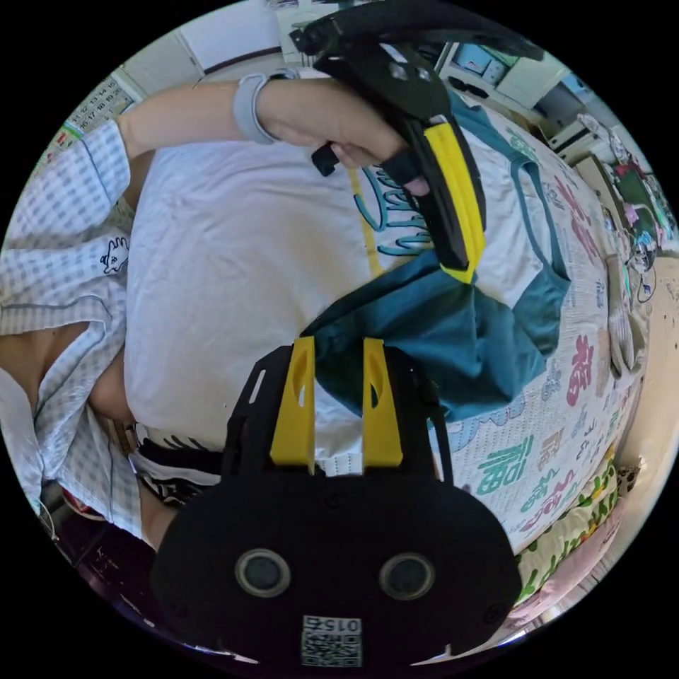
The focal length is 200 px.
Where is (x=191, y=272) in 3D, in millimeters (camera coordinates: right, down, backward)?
(-176, -83, -187)

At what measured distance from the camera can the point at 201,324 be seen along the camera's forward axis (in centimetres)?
19.2

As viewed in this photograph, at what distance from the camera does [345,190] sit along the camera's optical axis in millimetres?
175

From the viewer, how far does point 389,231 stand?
178mm

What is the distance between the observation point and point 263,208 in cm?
17.9

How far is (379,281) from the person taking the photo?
0.594 ft

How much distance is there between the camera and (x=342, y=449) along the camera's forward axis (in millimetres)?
196

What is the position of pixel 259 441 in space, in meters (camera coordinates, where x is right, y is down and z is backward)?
(-0.029, 0.035, -0.062)

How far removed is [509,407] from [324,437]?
0.806 feet

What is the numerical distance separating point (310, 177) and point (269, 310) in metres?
0.158

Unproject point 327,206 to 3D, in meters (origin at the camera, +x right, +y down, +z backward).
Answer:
(-0.014, -0.141, -0.178)

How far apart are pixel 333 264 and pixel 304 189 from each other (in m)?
0.097

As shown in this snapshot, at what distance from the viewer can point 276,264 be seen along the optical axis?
18.5 cm

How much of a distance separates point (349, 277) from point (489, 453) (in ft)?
0.975

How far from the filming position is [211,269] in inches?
7.32

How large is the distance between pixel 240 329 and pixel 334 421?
13.6 centimetres

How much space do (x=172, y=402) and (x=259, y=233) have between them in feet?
0.780

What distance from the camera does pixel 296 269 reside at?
185mm
